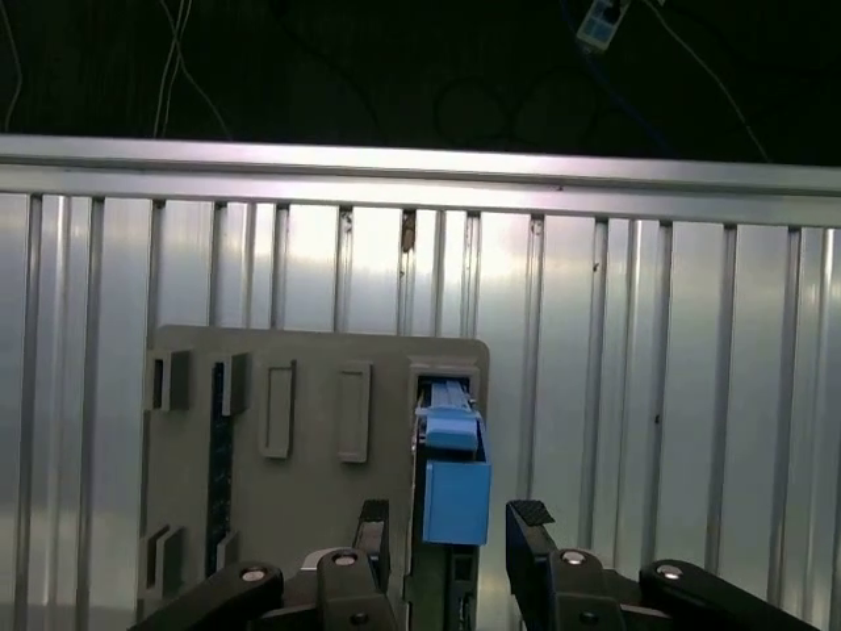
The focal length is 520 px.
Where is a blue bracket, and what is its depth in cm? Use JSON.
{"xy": [456, 498], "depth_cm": 16.6}
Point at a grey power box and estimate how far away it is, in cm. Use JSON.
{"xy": [276, 430], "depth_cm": 31.2}
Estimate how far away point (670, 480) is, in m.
0.32
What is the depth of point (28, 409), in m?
0.33
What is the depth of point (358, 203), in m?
0.33
